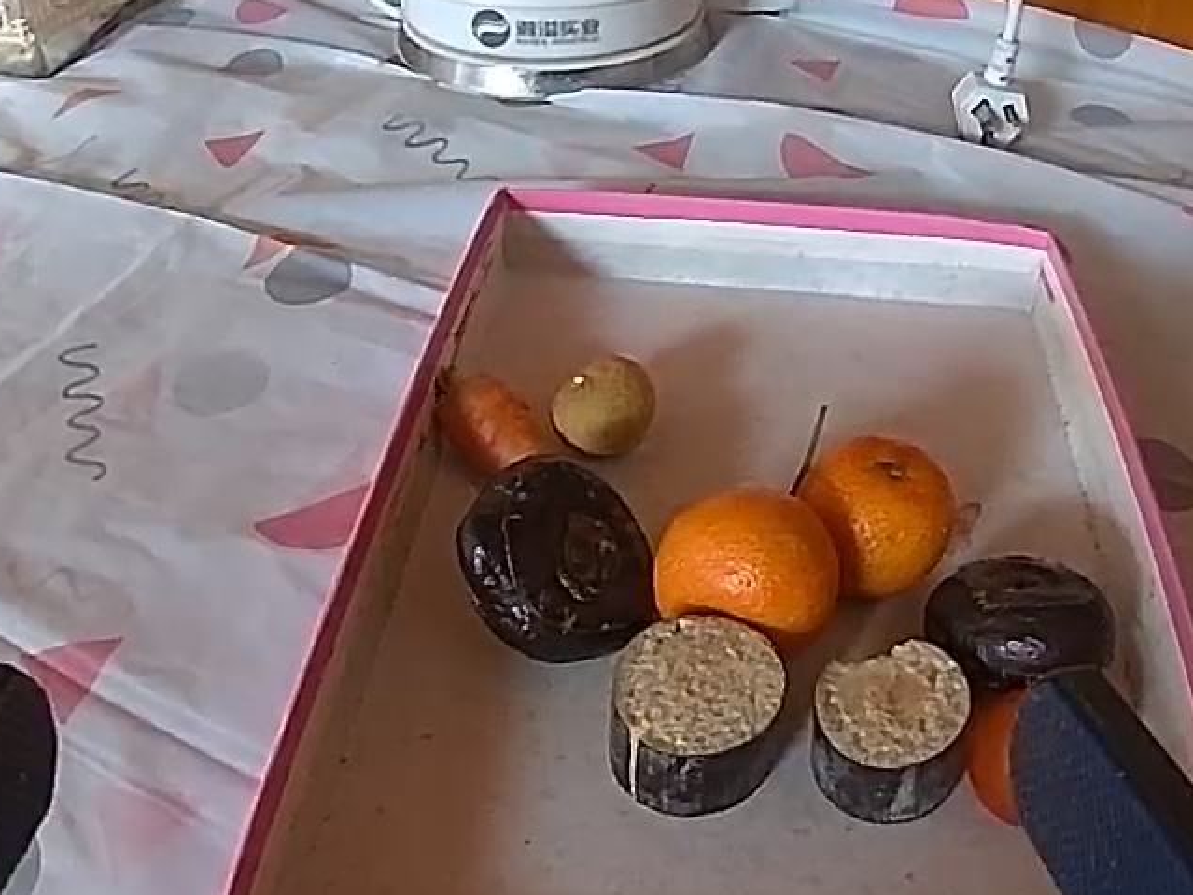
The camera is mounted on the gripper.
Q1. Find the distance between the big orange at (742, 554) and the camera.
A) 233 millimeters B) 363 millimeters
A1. A

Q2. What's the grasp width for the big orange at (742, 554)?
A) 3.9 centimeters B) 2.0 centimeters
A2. A

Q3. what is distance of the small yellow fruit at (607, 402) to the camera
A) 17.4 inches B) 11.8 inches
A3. B

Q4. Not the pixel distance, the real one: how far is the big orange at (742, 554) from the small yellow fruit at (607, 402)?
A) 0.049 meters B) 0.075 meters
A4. B

